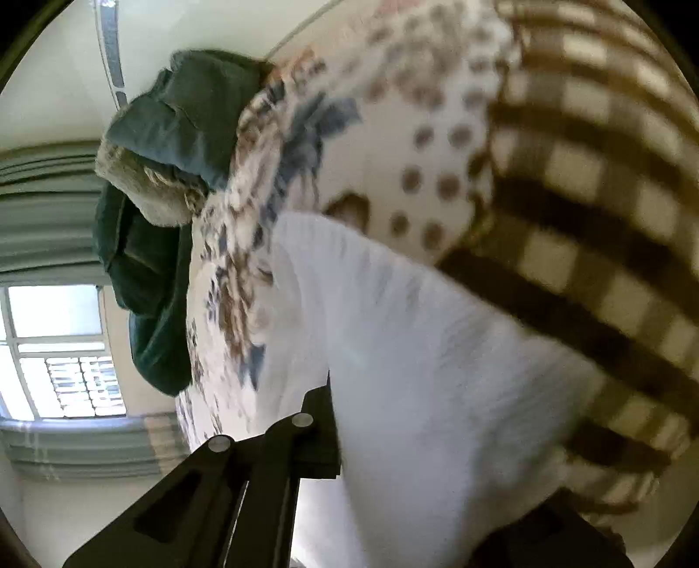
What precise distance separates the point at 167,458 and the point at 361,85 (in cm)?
283.1

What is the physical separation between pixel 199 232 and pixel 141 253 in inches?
9.24

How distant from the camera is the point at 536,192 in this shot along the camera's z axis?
0.263 feet

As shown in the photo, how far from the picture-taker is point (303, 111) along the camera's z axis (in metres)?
0.216

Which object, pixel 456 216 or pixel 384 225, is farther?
pixel 384 225

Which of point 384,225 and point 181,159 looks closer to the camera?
point 384,225

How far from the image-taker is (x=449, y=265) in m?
0.112

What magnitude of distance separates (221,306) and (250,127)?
293mm

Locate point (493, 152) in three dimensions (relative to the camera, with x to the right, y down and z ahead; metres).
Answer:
(0.064, -0.063, 0.092)

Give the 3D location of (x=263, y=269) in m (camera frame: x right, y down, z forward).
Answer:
(-0.089, -0.029, 0.272)

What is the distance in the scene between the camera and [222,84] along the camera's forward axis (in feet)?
1.054

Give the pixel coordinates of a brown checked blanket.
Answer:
[603,184]

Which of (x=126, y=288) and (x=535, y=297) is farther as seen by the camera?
(x=126, y=288)

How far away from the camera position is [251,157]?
32.0 centimetres

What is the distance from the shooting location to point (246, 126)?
0.354m

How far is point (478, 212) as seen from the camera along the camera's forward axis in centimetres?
10.1

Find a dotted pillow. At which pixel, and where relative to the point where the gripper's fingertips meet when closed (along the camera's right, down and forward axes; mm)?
(420, 144), offset (37, -116, -8)

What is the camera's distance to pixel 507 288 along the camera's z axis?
9.3cm

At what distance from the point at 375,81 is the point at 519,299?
168 mm
